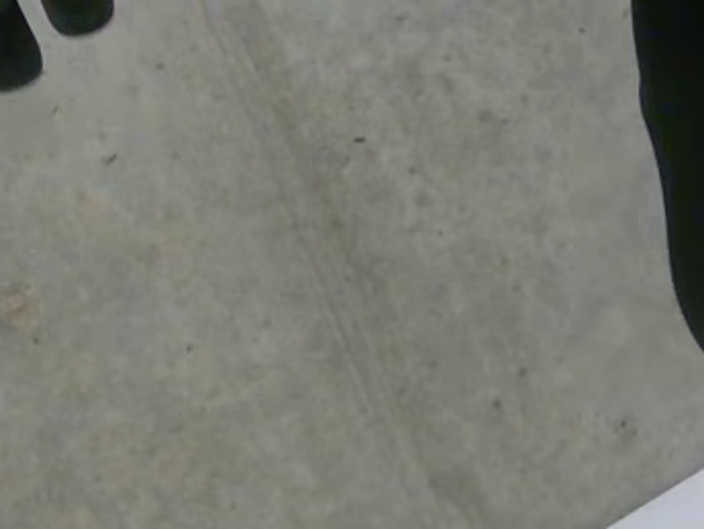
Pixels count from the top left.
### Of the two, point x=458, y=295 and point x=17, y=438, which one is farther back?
point x=458, y=295

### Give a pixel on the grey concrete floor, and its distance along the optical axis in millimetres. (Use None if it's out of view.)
x=172, y=374, 661 mm

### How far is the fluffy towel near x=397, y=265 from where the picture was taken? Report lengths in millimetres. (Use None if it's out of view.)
None

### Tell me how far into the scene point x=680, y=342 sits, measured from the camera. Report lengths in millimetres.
812 mm

